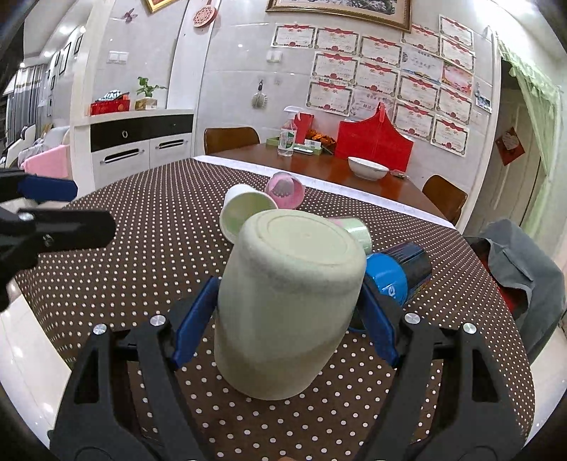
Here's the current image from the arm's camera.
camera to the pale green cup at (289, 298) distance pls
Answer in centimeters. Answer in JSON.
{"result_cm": 7.4}
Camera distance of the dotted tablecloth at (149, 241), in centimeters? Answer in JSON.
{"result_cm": 24.4}
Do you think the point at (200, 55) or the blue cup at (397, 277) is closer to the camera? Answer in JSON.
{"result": "blue cup at (397, 277)"}
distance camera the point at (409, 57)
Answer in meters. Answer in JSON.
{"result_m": 0.913}
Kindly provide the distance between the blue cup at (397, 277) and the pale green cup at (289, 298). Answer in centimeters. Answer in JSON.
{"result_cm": 13.5}
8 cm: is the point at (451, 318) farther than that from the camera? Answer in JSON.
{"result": true}
